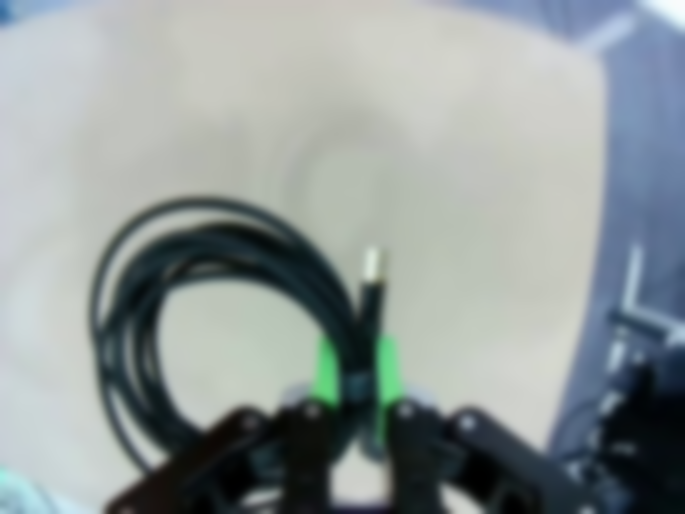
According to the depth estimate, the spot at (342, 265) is 316 mm from the camera.
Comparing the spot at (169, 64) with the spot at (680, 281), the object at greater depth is the spot at (680, 281).
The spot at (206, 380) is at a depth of 327 mm.
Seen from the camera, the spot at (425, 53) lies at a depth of 291 mm.
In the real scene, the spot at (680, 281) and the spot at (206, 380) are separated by 1838 mm, point to point.
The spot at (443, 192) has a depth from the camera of 309 mm.
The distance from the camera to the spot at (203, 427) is 333 mm.
